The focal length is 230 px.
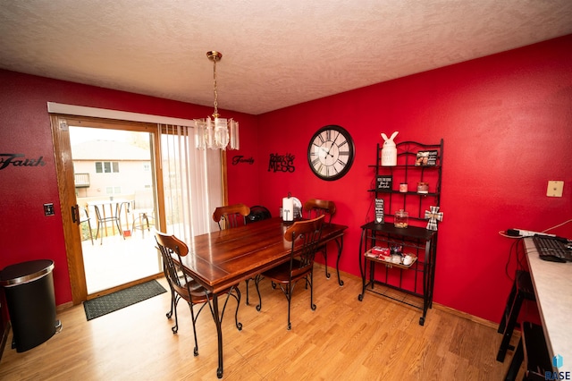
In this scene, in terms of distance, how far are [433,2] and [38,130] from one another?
3.37m

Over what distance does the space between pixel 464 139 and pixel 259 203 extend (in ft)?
10.1

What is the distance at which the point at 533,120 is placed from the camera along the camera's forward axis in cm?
181

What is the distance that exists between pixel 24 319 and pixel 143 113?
2.25 metres

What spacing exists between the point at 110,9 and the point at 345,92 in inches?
92.5

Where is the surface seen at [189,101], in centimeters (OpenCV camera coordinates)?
(-132, -121, 315)

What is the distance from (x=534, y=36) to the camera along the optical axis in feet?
5.44

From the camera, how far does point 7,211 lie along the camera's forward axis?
2123mm

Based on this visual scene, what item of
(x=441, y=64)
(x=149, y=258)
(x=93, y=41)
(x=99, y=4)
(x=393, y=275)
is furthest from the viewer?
(x=149, y=258)

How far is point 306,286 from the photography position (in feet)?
9.41

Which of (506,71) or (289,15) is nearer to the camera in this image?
(289,15)

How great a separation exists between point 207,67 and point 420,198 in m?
2.45

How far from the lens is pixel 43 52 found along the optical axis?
5.79 ft

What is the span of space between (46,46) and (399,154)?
10.3 feet

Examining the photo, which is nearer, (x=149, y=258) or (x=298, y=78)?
(x=298, y=78)

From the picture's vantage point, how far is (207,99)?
122 inches

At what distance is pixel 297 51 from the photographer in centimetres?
184

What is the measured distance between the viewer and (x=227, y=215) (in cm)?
293

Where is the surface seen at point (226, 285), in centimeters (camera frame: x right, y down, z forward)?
(-42, 67, 163)

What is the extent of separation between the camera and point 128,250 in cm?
419

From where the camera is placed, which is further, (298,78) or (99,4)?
(298,78)

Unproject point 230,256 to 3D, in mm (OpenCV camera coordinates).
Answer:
(-470, 553, 1950)

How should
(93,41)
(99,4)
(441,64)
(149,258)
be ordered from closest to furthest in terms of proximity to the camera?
(99,4)
(93,41)
(441,64)
(149,258)
